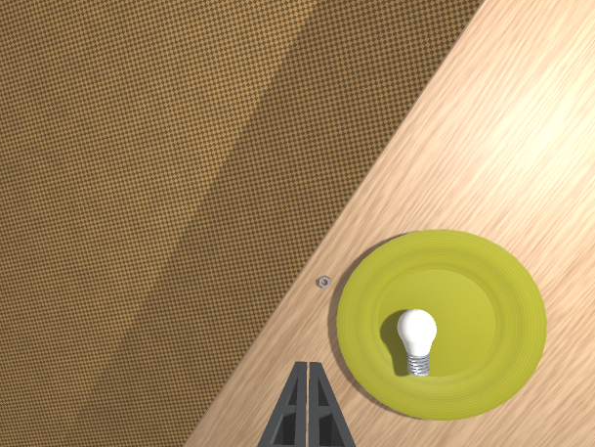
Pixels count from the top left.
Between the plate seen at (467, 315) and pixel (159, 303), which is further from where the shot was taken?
pixel (159, 303)
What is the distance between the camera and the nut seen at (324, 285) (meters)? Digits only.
0.485
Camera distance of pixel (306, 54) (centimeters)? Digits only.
122.6
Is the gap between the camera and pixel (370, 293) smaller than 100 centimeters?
yes
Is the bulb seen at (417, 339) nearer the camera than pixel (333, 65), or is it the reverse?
bulb seen at (417, 339)
